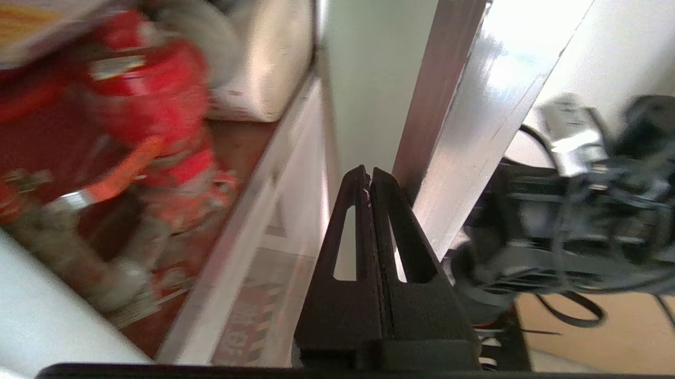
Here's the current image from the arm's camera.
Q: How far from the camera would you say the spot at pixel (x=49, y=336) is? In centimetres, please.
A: 17.3cm.
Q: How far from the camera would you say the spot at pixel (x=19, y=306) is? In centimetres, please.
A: 15.5cm.
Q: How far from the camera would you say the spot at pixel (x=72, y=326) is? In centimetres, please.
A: 18.5cm.
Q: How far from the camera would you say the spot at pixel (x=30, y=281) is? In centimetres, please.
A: 16.0cm.
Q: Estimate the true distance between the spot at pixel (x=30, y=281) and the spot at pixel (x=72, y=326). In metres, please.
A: 0.040m.
